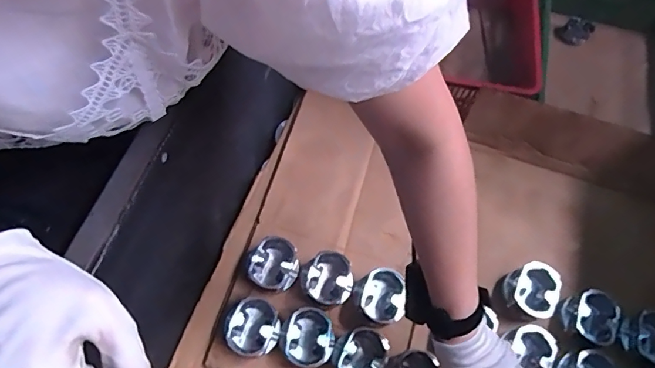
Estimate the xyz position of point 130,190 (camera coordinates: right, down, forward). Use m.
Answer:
(-0.146, 0.005, 0.332)

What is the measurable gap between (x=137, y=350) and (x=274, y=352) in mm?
372

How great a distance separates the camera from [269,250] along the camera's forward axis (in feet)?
2.217

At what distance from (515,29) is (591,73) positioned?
0.328m

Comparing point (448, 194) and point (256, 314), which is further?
point (256, 314)

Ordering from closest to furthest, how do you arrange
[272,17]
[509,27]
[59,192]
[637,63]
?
[272,17]
[59,192]
[509,27]
[637,63]

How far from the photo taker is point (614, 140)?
2.527ft

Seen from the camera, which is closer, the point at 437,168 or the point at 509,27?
the point at 437,168

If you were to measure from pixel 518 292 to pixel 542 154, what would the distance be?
26.1 centimetres

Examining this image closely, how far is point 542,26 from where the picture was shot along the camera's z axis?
1.221 metres

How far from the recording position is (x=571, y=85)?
1400 mm

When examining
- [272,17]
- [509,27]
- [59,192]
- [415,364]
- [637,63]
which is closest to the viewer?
[272,17]

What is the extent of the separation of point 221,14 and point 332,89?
0.260 ft

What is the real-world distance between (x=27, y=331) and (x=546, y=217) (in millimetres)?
760

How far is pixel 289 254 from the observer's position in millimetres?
676

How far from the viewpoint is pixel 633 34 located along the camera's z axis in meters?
1.346

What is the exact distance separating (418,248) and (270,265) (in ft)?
0.927

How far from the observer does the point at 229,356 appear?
2.013 feet

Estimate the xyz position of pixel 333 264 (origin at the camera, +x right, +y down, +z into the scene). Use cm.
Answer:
(0.9, 12.0, 67.5)

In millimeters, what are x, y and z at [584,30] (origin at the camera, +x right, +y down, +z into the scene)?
(720, -431, 1327)

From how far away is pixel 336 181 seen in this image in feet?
2.473

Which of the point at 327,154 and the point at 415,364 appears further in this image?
the point at 327,154

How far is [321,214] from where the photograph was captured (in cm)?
73.4
